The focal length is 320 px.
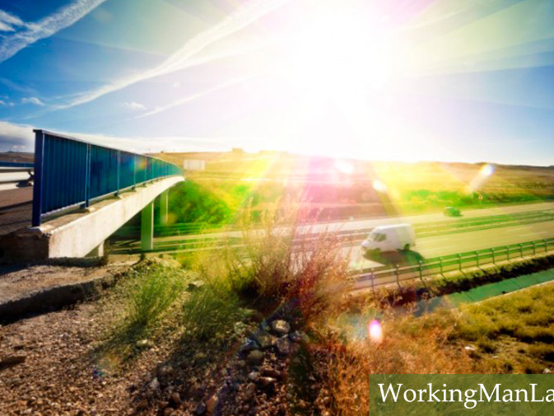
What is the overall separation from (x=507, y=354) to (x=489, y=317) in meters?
2.37

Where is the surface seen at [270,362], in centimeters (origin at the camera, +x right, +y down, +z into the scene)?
(-7, 157, 325)

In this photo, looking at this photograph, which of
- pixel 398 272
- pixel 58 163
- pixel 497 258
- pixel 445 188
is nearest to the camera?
pixel 58 163

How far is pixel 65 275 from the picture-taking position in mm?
3928

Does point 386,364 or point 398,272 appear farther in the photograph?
point 398,272

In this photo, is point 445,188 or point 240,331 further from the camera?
point 445,188

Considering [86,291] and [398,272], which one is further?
[398,272]

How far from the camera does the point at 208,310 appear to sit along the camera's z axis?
380 centimetres

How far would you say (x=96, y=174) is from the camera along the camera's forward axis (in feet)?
20.3

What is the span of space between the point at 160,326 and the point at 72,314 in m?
0.98

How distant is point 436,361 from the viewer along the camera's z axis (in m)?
4.34

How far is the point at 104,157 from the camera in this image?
21.6 ft

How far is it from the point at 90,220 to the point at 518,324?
510 inches

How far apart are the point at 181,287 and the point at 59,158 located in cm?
254

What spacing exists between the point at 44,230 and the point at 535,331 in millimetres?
13394

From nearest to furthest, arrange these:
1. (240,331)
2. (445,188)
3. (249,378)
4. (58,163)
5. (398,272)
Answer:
(249,378)
(240,331)
(58,163)
(398,272)
(445,188)

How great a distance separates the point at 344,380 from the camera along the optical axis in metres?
3.07

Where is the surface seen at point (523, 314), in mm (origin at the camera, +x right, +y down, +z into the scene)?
(8730, 3771, 11812)

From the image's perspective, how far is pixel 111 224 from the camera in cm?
660

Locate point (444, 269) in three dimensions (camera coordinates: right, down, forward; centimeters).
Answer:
(833, 310, 1647)

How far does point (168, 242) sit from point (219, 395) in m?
19.9

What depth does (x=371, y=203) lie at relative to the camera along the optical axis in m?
45.6

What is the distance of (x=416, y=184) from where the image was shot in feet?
234
